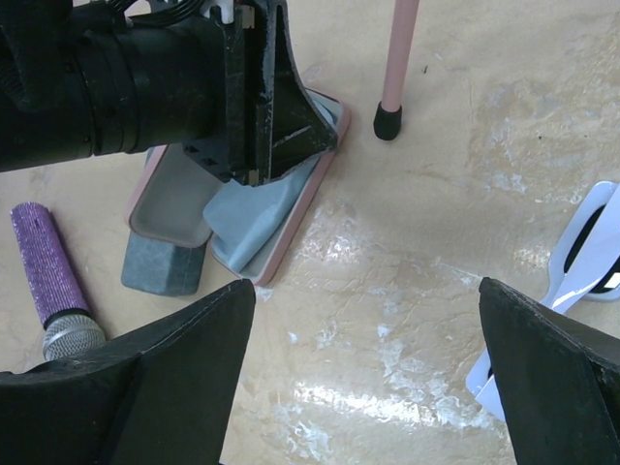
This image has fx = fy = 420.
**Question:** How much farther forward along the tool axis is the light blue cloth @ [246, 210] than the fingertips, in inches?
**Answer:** Roughly 7 inches ahead of the tips.

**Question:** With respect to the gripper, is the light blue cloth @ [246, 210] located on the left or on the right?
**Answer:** It's left for the light blue cloth @ [246, 210].

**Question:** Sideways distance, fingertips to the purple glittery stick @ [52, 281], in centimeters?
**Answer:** Close to 33 centimeters to the left.

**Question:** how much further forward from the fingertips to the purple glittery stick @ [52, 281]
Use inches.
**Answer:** That'd be 7 inches.

